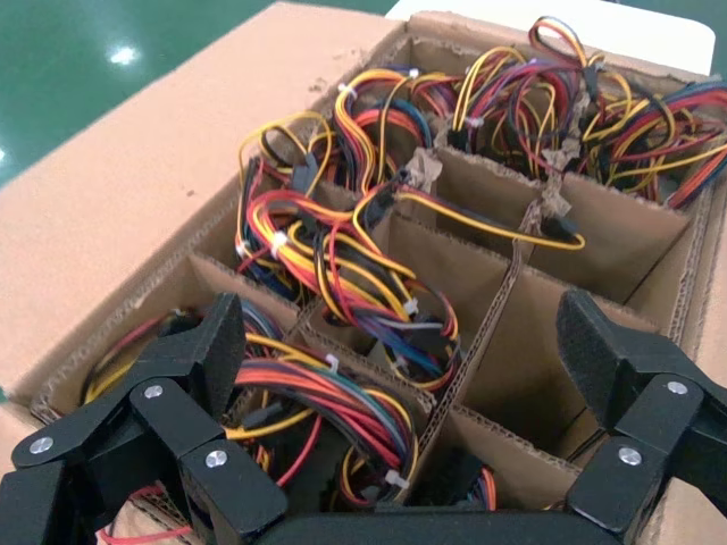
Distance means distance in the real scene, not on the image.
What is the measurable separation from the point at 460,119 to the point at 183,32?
228.1 cm

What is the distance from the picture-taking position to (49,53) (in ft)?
7.01

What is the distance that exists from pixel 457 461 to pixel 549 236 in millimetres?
153

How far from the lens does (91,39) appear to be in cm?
219.5

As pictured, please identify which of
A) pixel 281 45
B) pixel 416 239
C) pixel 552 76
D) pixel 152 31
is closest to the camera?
pixel 416 239

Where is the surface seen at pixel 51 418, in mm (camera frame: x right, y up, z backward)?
(-140, -66, -220)

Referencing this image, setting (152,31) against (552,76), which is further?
(152,31)

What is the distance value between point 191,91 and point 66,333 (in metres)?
0.21

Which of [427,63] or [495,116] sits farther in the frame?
[427,63]

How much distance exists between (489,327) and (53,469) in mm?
198

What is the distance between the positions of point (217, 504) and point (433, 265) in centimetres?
23.9

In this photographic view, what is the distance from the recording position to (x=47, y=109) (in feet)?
6.38

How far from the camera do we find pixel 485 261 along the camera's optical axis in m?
0.28

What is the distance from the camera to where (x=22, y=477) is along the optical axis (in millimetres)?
84

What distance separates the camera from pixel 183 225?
27.5cm

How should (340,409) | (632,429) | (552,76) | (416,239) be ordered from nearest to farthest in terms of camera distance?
(632,429) → (340,409) → (416,239) → (552,76)

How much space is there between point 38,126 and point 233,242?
204.7 centimetres

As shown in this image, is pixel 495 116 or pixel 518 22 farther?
pixel 518 22

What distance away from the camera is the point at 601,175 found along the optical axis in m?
0.34

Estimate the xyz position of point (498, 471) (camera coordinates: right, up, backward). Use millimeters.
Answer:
(62, -92, -226)

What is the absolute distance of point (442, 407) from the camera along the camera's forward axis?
0.22 metres

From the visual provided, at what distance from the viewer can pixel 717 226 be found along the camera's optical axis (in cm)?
26.7

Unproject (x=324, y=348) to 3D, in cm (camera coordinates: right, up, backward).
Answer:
(-1.8, -3.6, -23.5)
